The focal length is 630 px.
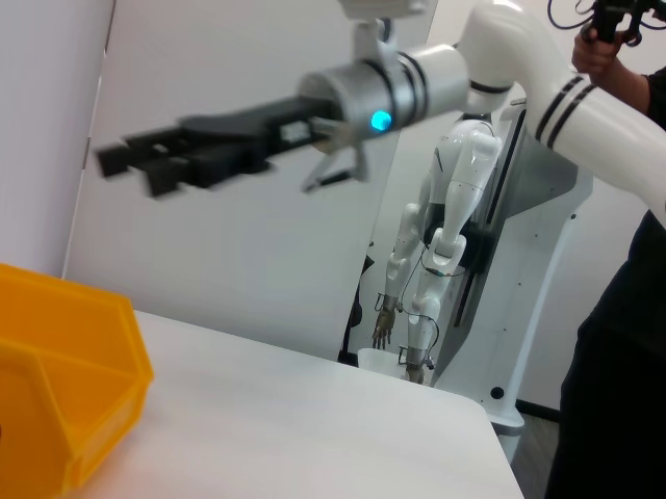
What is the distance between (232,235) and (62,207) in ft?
0.731

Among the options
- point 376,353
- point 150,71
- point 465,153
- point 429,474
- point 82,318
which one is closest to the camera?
point 82,318

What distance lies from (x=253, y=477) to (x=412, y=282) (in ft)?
6.464

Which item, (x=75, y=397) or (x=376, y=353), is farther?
(x=376, y=353)

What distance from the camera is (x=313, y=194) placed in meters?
0.838

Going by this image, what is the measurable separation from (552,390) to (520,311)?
1.027 metres

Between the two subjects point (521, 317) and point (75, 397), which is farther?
point (521, 317)

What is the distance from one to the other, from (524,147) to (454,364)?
0.753 metres

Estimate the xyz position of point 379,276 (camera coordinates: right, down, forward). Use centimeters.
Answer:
(23.7, 10.6, 284.5)

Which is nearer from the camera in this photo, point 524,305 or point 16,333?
point 16,333

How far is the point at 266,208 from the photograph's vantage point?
0.847m

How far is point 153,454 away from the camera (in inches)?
20.84

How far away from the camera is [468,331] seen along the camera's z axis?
2.127 meters

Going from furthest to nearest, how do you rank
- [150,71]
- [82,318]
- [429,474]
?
[150,71] → [429,474] → [82,318]

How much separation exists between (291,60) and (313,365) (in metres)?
0.389

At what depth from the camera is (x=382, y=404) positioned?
29.14 inches

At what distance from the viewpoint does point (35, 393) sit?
15.25 inches

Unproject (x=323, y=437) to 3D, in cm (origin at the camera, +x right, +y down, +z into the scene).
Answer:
(-0.3, 18.4, 63.1)

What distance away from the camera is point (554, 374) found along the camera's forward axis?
2.914 m

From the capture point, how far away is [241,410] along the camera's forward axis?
2.107 feet

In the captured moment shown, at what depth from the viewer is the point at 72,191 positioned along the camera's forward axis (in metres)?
0.850

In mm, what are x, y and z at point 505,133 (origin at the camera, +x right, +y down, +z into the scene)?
(589, -393, 2103)

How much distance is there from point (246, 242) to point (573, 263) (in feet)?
7.493
